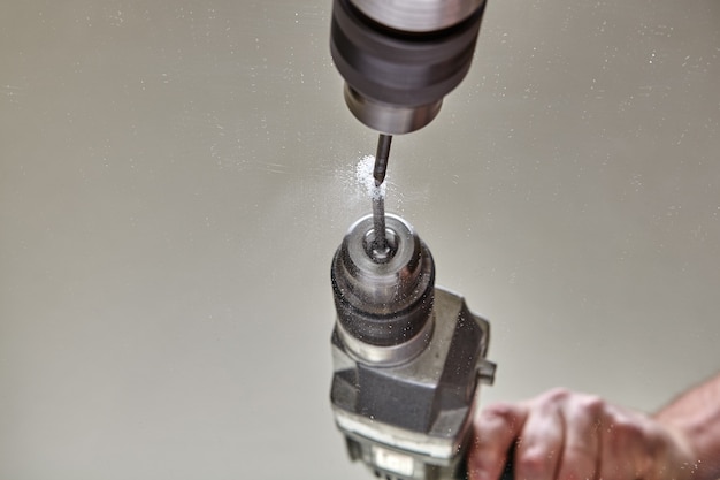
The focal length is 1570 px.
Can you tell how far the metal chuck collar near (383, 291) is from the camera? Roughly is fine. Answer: Estimated at 60 cm.
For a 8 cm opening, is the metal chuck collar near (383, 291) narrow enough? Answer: yes
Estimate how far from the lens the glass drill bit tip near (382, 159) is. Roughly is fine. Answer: Approximately 58 cm.
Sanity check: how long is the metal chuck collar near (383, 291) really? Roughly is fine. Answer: About 6 cm.
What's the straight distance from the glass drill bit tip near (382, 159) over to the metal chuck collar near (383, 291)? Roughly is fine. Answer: About 5 cm, straight-line.
